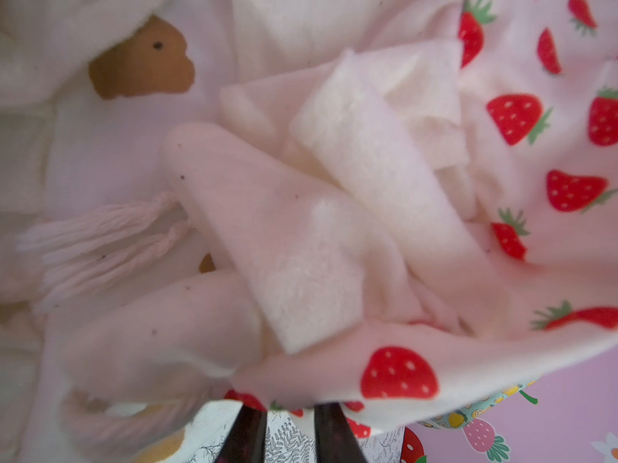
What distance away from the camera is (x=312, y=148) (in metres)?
0.08

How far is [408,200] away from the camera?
7.8 centimetres

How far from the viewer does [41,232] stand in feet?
0.24

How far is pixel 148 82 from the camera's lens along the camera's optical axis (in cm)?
9.1

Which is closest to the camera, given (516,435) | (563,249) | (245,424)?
(245,424)

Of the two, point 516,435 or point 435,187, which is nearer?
point 435,187

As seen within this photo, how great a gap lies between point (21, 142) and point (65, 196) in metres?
0.02

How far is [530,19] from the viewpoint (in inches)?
3.89

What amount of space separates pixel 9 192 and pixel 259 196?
0.08 m

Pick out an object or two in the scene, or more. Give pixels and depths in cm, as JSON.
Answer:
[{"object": "white tassel", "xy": [92, 240], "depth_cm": 7.9}, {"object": "fabric", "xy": [574, 140], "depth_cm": 9.6}]

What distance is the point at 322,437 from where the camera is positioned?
0.204ft

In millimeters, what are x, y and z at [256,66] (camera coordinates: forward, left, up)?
(95, 19, 56)

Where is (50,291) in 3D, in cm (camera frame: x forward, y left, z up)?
(7.3, 7.9, -1.7)

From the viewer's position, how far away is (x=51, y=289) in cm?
7.4

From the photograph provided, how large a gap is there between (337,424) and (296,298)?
3.1 centimetres

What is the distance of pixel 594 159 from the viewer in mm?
94

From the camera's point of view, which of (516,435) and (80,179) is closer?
(80,179)
